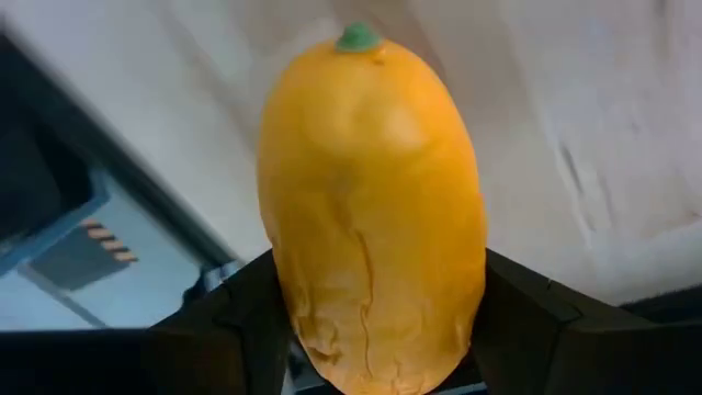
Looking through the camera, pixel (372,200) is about 6.6 centimeters away.
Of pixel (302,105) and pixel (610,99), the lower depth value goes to pixel (302,105).
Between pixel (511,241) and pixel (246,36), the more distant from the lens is pixel (511,241).
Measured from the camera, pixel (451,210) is 7.0 centimeters away.
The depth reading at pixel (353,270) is 7.1 centimeters.
